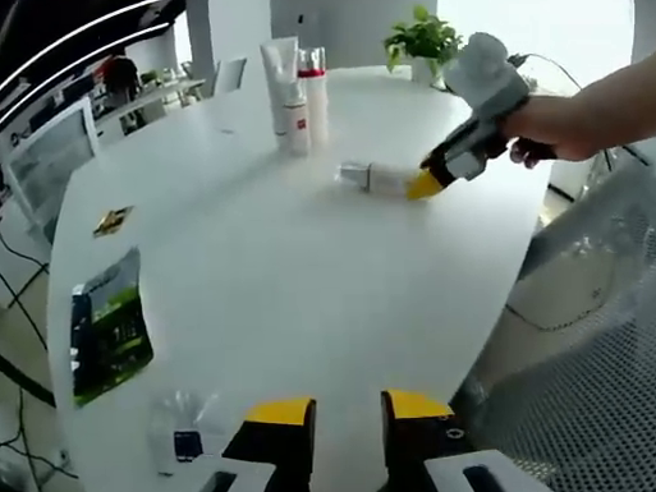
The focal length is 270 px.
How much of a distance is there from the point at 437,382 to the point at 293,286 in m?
0.135

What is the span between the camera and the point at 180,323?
0.647ft

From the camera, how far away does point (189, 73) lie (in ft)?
7.968

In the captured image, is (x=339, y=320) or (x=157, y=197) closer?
(x=339, y=320)

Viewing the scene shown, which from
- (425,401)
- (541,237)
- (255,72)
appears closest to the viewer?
(425,401)

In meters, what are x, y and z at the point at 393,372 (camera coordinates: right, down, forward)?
(0.043, 0.084, 0.164)

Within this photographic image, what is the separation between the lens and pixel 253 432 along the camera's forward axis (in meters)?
0.072

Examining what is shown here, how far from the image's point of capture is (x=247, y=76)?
240.6 centimetres

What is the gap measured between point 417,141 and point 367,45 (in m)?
2.570

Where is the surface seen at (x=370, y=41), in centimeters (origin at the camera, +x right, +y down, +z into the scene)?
(36.6, -208.4, 214.8)

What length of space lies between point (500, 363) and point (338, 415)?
0.138 metres

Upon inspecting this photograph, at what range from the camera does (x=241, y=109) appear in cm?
67.6

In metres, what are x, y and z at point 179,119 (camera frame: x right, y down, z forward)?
(-0.490, -0.422, 0.726)

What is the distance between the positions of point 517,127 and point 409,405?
9.44 inches

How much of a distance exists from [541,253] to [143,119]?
180.72 inches

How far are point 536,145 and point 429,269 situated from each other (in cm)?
18.4

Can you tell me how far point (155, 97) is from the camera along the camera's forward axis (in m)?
1.827

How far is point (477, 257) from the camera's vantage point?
235mm

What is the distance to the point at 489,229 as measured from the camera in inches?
10.39

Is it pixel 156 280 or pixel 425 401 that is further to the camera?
pixel 156 280

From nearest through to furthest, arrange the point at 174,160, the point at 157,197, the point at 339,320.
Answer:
the point at 339,320 → the point at 157,197 → the point at 174,160

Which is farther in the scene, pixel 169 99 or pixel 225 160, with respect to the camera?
pixel 169 99

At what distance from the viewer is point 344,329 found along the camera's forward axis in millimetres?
191
